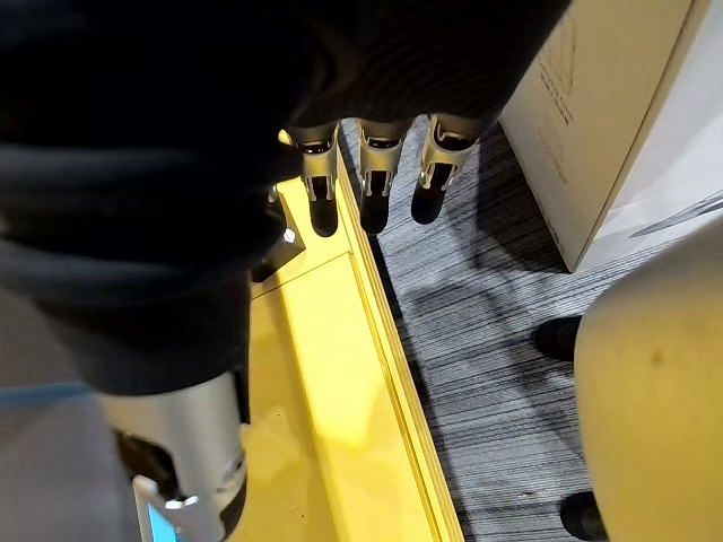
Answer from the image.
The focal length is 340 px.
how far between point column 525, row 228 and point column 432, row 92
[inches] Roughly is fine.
Approximately 21 in.

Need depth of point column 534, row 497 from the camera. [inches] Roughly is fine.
About 20 in from the camera.

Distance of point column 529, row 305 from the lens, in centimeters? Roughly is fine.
Looks like 53 cm.

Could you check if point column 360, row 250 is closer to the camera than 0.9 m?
Yes.

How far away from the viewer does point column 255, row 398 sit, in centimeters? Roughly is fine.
About 44 cm from the camera.

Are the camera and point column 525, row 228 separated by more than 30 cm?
Yes.

